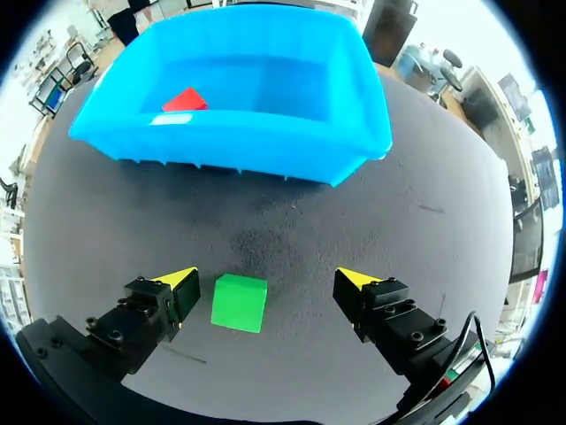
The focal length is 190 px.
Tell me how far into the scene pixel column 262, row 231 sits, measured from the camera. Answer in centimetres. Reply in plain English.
Pixel column 262, row 231 has a depth from the camera of 13.2 centimetres.
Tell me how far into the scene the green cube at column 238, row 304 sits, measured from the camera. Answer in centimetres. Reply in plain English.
The green cube at column 238, row 304 has a depth from the camera of 9.5 centimetres.
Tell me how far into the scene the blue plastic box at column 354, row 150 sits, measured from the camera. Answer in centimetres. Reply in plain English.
The blue plastic box at column 354, row 150 has a depth from the camera of 7.4 centimetres.
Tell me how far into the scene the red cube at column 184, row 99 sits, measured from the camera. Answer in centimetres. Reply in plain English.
The red cube at column 184, row 99 has a depth from the camera of 11.9 centimetres.
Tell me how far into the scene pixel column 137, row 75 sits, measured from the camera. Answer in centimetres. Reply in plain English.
Pixel column 137, row 75 has a depth from the camera of 12.5 centimetres.
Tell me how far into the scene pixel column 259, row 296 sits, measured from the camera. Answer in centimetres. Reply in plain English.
Pixel column 259, row 296 has a depth from the camera of 9.7 centimetres.
